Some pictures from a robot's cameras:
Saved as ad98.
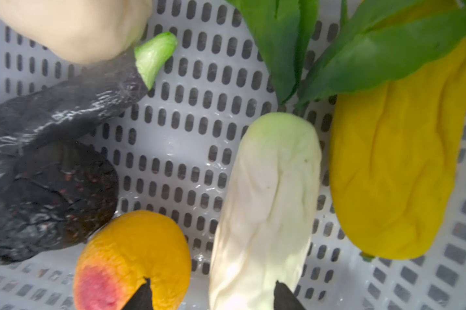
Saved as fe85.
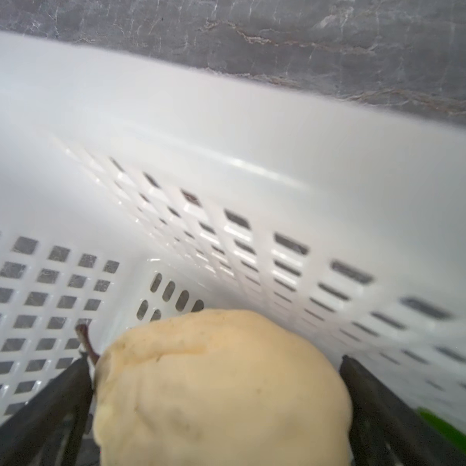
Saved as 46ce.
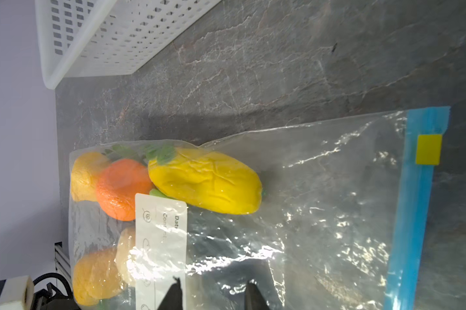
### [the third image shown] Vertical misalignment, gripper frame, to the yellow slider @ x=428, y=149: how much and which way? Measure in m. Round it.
Up: 0.04 meters

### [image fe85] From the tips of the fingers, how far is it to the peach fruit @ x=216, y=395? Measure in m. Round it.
Around 0.03 meters

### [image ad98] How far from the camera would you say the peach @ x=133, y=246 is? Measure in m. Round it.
Around 0.11 meters

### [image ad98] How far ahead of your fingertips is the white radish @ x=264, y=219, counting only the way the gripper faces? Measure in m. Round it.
Around 0.02 meters

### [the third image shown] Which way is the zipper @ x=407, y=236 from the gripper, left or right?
Right

